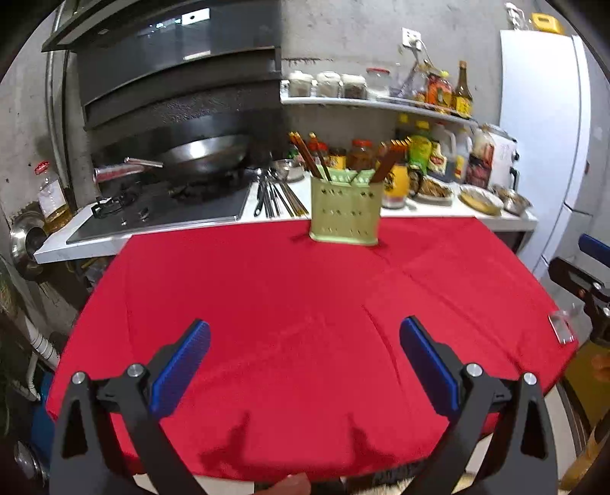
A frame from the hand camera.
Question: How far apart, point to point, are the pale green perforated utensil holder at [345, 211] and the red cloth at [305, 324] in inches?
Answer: 8.9 inches

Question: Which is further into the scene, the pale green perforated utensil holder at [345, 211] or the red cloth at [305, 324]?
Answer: The pale green perforated utensil holder

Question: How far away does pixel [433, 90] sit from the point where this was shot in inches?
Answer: 25.3 inches

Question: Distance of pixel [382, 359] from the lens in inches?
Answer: 10.6 inches

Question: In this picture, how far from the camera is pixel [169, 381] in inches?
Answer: 2.6 inches

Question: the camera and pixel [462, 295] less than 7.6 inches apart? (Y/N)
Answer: N

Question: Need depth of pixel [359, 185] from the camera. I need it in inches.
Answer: 15.6 inches

